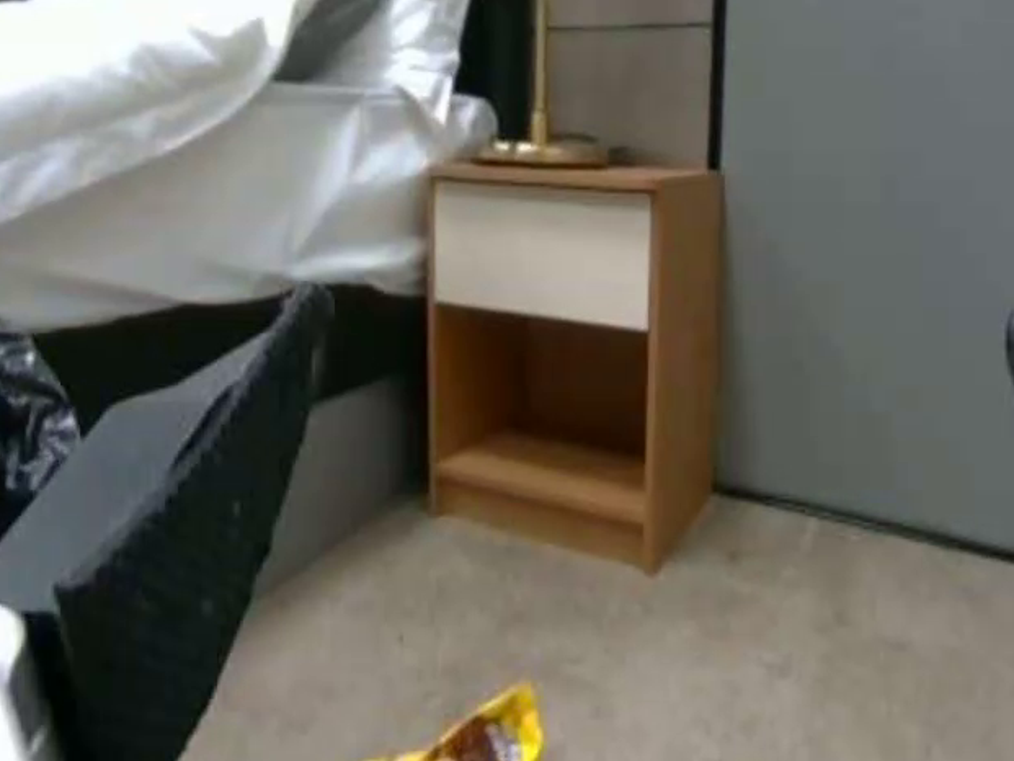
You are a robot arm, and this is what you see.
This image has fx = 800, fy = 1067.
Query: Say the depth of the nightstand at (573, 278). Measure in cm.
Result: 110.8 cm
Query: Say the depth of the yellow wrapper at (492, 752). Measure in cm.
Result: 74.2 cm
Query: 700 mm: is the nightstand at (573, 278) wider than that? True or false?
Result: False
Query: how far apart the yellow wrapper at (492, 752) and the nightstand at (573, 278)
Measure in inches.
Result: 20.3 in
